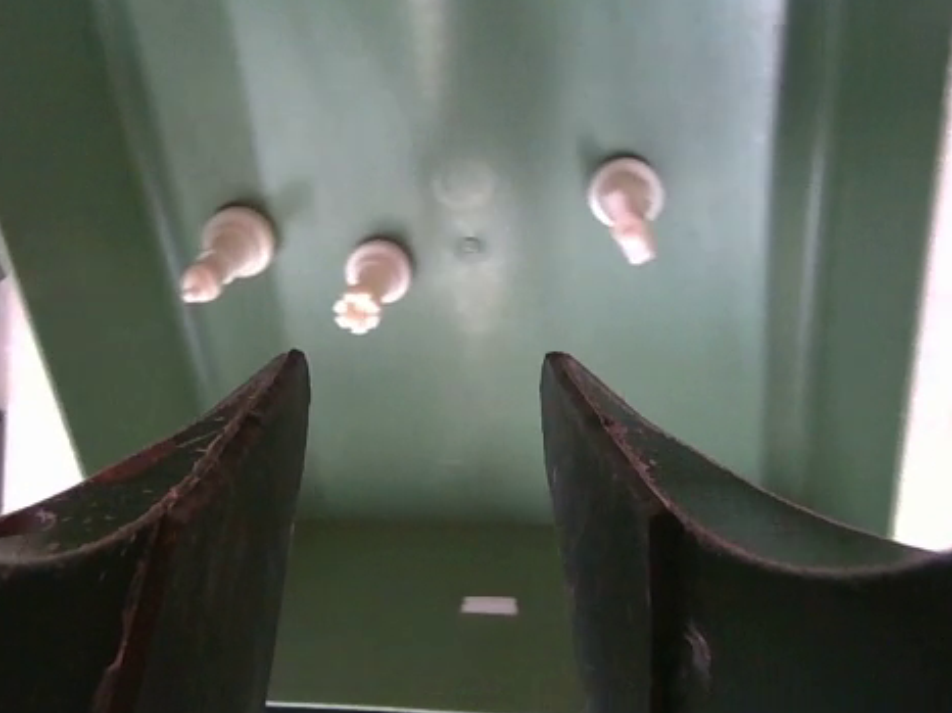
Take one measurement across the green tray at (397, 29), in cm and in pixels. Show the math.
Real size ≈ 18.1 cm
Edges: (34, 328), (929, 205)
Apparent size = √((929 - 34)² + (328 - 205)²) = 903 px
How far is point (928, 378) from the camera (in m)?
0.211
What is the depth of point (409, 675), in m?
0.204
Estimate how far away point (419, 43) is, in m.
0.193
